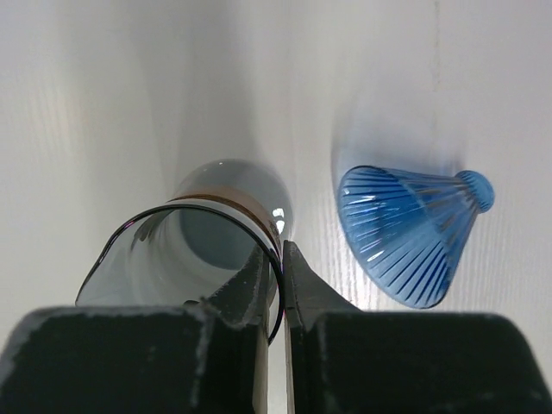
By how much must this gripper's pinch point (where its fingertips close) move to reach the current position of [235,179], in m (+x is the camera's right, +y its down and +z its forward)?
(-0.030, -0.038, 0.093)

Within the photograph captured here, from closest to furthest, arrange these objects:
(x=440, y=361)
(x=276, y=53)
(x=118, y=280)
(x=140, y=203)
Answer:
(x=440, y=361) → (x=118, y=280) → (x=276, y=53) → (x=140, y=203)

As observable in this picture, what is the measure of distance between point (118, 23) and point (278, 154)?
0.137 m

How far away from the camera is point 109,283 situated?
0.146 metres

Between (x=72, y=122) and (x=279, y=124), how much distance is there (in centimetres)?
14.6

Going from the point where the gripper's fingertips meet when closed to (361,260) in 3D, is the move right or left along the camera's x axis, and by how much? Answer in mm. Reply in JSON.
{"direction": "right", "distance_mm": 61}

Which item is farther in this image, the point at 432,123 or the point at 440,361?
the point at 432,123

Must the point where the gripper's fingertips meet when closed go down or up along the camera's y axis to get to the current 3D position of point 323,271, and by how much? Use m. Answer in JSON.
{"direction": "down", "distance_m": 0.031}

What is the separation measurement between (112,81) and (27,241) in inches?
5.41

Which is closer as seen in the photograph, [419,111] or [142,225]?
[142,225]

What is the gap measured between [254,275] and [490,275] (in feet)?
0.775

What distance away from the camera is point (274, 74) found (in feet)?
0.752

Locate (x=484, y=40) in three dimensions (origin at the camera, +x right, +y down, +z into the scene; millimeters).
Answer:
(138, -114, 225)

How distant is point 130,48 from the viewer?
0.226 m

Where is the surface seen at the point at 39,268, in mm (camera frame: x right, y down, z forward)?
(-186, 46, 257)

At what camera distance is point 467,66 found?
0.229 metres

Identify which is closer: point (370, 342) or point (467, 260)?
point (370, 342)

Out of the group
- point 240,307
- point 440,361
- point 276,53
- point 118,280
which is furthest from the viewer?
point 276,53

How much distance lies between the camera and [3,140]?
0.237 meters

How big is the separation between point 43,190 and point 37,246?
4.4 centimetres

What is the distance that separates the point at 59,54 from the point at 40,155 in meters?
0.071

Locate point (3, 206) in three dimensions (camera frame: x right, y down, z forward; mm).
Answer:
(-205, -2, 247)

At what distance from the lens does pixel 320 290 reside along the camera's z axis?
0.089 m

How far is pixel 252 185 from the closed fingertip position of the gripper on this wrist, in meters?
0.102

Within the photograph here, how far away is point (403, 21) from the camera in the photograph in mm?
223

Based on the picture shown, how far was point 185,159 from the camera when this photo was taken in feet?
0.790

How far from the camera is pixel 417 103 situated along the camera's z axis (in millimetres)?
233
